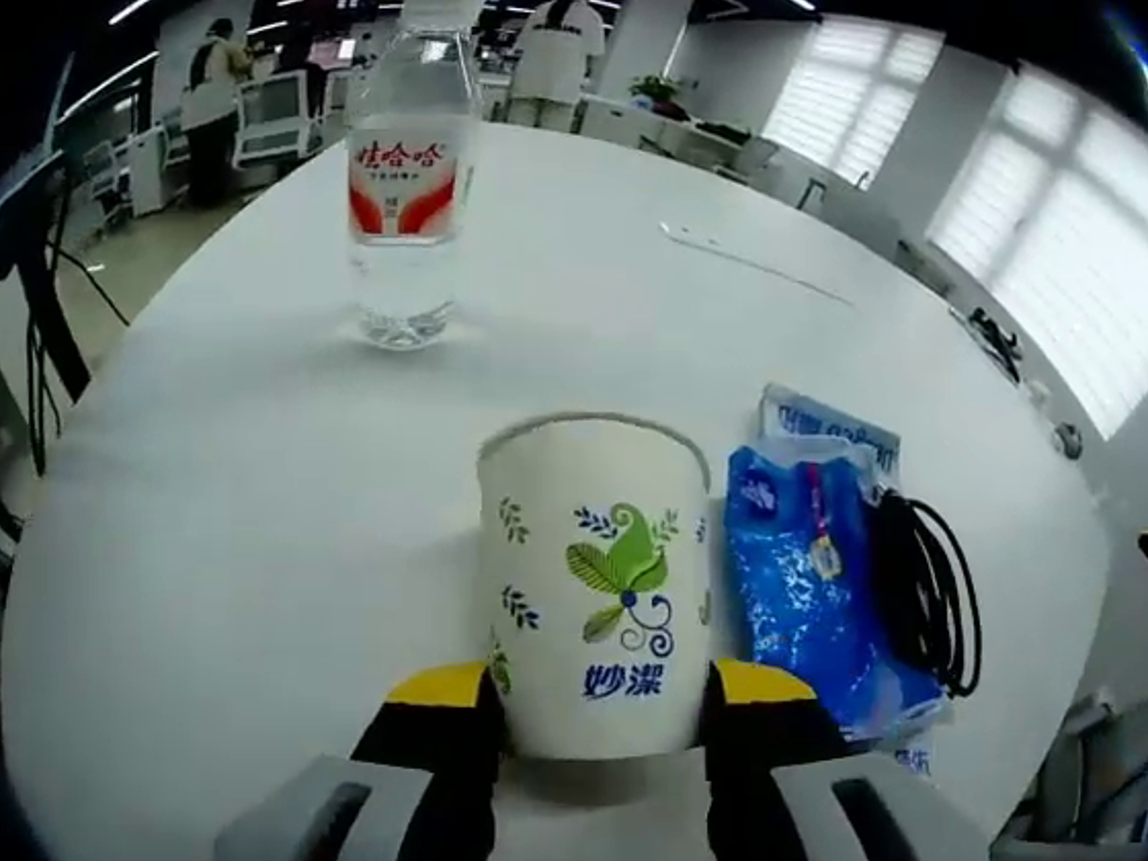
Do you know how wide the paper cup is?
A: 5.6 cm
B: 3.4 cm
A: 5.6 cm
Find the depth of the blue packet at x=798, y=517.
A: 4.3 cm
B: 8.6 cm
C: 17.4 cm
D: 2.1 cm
C: 17.4 cm
